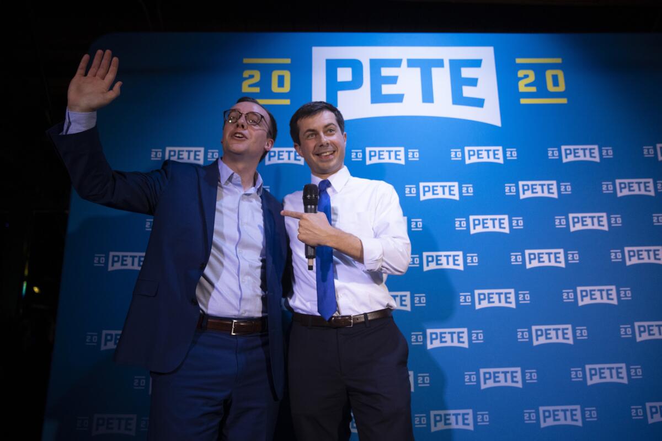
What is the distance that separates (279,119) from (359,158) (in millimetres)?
598

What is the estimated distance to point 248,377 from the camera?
174cm

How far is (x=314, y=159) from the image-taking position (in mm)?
2039

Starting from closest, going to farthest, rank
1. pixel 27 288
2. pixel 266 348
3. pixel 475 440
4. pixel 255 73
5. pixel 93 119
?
pixel 93 119, pixel 266 348, pixel 475 440, pixel 255 73, pixel 27 288

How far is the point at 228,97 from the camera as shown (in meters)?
2.77

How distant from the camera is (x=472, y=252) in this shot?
101 inches

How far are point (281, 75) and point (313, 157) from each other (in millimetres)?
1046

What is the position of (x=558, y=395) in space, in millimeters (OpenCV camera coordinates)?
(1352, 1041, 2432)

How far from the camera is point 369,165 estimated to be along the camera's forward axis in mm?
2652

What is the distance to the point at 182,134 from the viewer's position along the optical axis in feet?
8.89

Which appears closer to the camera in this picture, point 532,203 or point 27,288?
point 532,203

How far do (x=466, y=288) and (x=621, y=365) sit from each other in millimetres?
1026

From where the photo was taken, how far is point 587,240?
2619 mm

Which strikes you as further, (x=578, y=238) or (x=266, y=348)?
(x=578, y=238)

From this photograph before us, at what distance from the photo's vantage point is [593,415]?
95.3 inches

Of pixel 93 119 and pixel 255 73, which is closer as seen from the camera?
pixel 93 119

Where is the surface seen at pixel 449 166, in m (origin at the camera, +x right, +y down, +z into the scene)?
(0.78, -0.36, 2.68)

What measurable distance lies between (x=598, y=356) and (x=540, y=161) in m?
1.26

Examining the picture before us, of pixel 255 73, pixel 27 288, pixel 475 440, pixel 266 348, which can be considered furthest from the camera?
pixel 27 288

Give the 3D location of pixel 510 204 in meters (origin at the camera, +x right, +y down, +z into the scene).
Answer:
(1.16, -0.11, 2.65)

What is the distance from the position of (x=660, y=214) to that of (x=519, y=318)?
3.90 ft

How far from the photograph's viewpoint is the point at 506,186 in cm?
267

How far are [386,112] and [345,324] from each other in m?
1.55
